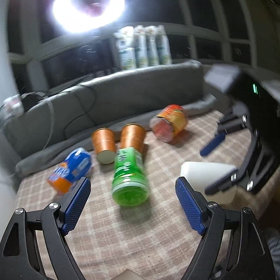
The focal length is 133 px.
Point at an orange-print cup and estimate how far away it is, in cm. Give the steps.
Pixel: (170, 122)
Endpoints: (160, 111), (179, 134)
Size in the image = √((179 - 160)² + (134 - 111)²) = 30 px
Real size ≈ 8.0 cm
Depth = focal length · real size / size in the image = 133 · 8.0 / 30 = 35.5 cm
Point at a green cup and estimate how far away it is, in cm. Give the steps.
Pixel: (130, 174)
Endpoints: (113, 179), (144, 175)
Size in the image = √((144 - 113)² + (179 - 175)²) = 31 px
Real size ≈ 5.6 cm
Depth = focal length · real size / size in the image = 133 · 5.6 / 31 = 24.0 cm
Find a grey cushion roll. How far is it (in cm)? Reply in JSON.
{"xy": [77, 144], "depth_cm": 40.1}
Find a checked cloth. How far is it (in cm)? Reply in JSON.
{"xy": [97, 237], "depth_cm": 18.8}
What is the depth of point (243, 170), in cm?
10.3
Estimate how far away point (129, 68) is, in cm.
54.2
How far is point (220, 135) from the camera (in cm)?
18.6
